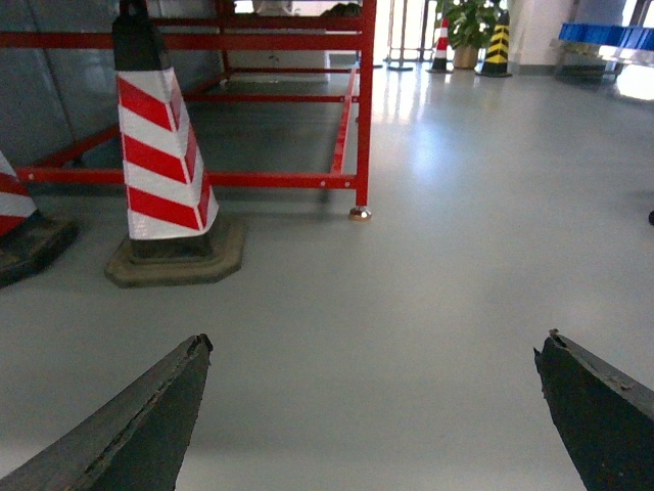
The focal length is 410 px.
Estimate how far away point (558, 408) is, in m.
0.086
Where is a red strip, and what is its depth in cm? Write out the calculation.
Pixel: (144, 204)
Opposite edges: (128, 198), (196, 220)
Apparent size = sqrt((196 - 128)**2 + (220 - 198)**2) = 71 px
True size ~ 17.6 cm
Distance = focal length * true size / apparent size = 410 * 17.6 / 71 = 101.6 cm
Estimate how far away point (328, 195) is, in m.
1.605
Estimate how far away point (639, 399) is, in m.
0.073
